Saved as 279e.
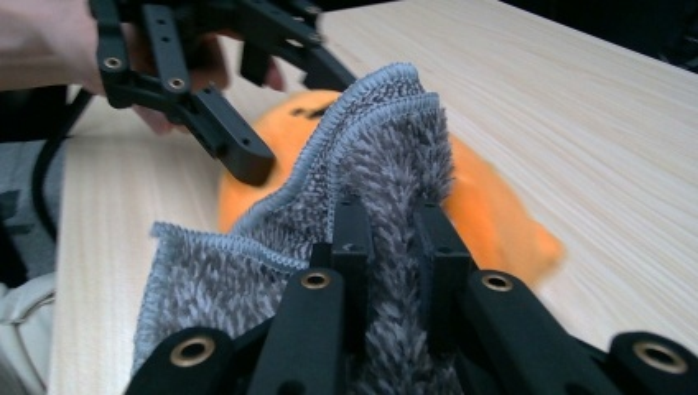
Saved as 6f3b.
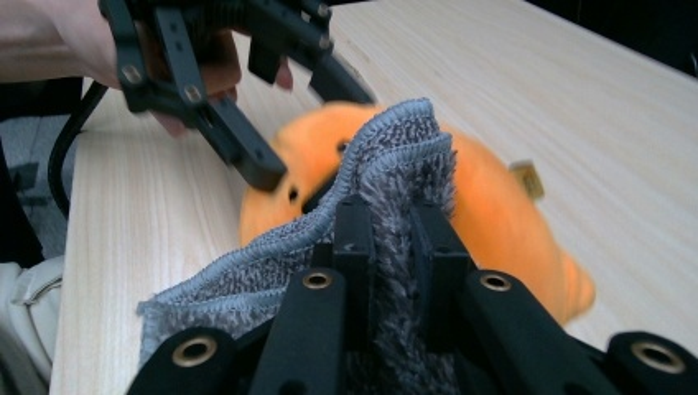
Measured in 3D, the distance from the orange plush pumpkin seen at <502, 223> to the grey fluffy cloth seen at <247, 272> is 8 centimeters.
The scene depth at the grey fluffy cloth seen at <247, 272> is 10 centimeters.
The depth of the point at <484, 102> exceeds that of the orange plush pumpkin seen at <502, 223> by 23 centimeters.
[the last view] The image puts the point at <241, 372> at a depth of 6 centimeters.
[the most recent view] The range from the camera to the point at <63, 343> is 18 centimeters.
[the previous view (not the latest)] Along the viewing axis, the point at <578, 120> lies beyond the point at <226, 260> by 21 centimeters.
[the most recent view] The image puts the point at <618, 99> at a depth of 36 centimeters.
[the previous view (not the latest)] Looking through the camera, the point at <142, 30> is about 16 centimeters away.
